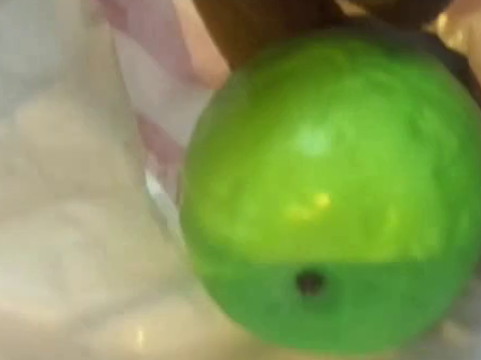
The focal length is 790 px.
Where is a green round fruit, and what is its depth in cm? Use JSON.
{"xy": [341, 160], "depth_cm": 16.3}
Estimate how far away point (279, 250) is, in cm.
17.2
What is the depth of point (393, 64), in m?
0.17
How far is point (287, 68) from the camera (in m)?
0.17
